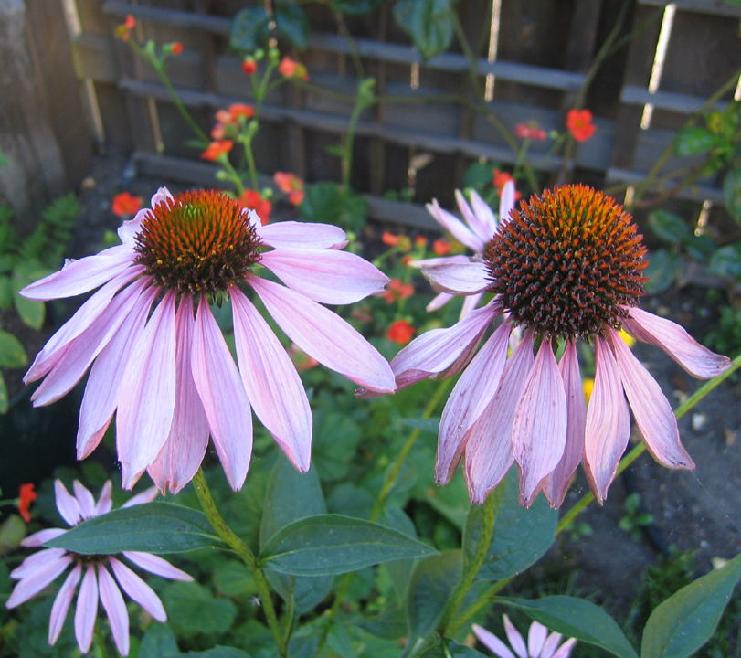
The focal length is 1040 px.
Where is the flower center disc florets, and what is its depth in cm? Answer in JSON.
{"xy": [566, 263], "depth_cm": 25.6}
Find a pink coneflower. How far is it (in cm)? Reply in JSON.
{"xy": [192, 349], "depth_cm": 23.8}
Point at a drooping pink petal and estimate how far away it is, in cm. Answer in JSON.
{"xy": [147, 394], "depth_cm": 22.5}
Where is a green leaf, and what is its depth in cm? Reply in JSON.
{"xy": [141, 532], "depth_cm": 23.9}
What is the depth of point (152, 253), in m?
0.258
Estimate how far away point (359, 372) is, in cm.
22.7
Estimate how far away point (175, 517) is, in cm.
24.6
